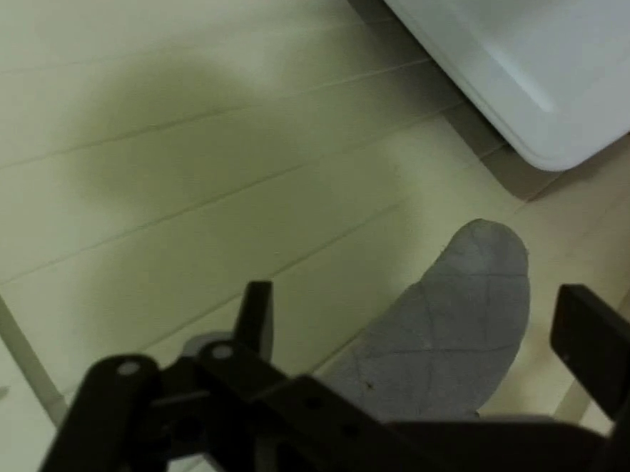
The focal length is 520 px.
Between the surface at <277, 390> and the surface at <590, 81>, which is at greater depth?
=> The surface at <590, 81> is more distant.
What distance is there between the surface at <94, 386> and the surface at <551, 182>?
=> I get 743 millimeters.
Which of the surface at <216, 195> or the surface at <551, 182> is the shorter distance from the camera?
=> That's the surface at <216, 195>.
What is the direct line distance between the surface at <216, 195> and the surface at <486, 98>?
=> approx 333 millimeters
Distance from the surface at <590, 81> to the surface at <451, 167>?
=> 175 millimeters
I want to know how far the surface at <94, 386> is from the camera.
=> 101 millimeters, roughly.
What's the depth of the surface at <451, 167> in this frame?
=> Somewhere near 643 millimeters.
